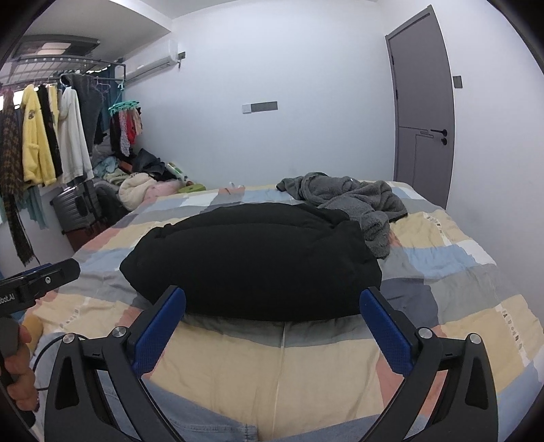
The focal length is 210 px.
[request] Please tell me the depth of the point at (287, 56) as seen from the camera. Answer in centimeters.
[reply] 155.4 centimeters or so.
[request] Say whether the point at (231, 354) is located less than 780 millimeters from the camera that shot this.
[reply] yes
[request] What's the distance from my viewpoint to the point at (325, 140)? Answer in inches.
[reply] Approximately 75.3 inches.
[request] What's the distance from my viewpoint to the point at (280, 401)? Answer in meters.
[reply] 0.244 meters.
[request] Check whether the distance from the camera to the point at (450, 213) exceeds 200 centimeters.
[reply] no
